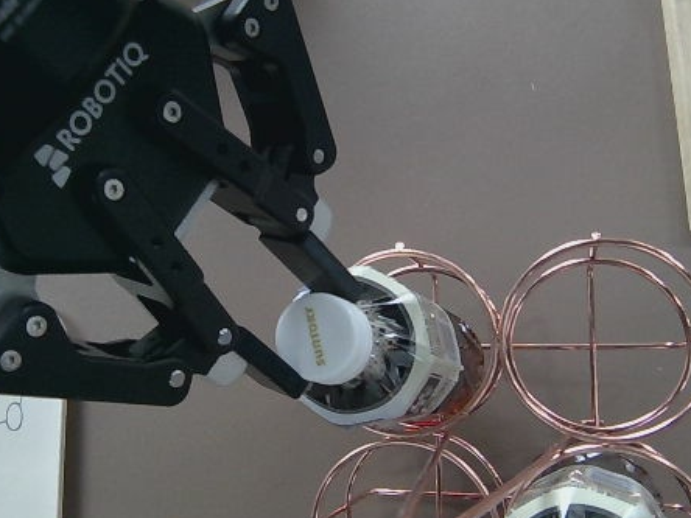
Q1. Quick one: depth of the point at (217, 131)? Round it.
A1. 0.19 meters

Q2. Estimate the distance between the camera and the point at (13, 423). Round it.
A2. 0.48 meters

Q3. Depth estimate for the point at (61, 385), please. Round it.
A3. 0.18 meters

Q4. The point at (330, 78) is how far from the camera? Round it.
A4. 0.52 meters

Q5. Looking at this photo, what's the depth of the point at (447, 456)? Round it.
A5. 0.45 meters

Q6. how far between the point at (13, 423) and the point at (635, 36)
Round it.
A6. 0.50 meters

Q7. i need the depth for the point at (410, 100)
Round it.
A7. 0.51 meters

